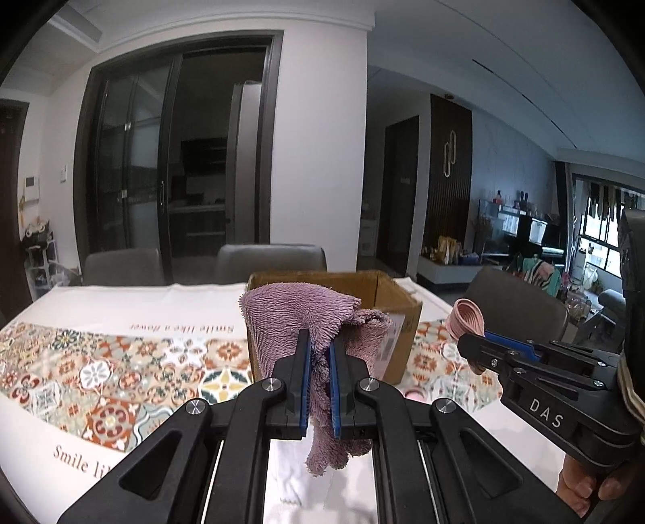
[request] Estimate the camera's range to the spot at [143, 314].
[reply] 51.5 cm
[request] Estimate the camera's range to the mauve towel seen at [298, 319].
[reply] 12.7 cm
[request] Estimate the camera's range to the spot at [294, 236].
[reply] 155.3 cm
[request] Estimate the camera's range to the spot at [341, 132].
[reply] 138.1 cm
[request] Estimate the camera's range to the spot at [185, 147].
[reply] 286.1 cm
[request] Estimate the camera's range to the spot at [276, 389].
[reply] 7.4 cm
